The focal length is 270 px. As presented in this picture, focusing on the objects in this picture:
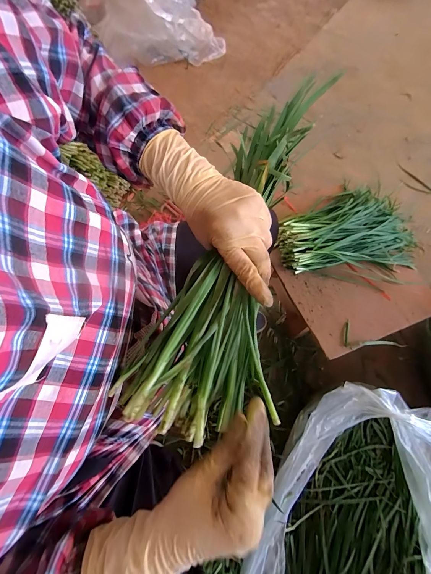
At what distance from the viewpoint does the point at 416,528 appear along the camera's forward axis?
57.2 cm

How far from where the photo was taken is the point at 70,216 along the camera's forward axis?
198 millimetres

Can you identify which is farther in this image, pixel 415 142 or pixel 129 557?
pixel 415 142

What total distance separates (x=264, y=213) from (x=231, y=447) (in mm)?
224

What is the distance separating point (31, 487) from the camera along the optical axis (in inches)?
7.42

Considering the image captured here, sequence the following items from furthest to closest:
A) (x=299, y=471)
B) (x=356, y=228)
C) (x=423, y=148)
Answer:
(x=423, y=148) → (x=356, y=228) → (x=299, y=471)

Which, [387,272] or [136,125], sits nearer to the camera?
[136,125]

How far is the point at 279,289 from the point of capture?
2.780 ft

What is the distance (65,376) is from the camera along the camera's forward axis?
20.3 centimetres

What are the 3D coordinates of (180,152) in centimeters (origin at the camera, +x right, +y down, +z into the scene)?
(-3.7, -14.6, 29.1)

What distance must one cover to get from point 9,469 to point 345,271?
673 mm

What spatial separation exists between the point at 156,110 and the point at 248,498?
1.190ft

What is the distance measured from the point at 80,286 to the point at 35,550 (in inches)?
9.82

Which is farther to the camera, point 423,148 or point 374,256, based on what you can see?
point 423,148

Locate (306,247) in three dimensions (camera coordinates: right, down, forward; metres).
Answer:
(0.211, -0.092, 0.625)

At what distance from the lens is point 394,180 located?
3.883 ft

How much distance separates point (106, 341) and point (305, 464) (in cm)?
56.4

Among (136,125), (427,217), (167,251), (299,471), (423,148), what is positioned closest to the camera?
(136,125)

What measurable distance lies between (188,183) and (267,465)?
0.926 feet

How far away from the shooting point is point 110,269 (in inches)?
9.05

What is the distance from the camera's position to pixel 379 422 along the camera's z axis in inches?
26.24

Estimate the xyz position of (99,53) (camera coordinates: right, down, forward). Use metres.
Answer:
(-0.120, -0.242, 0.278)

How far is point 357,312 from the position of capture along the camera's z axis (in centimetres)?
63.0
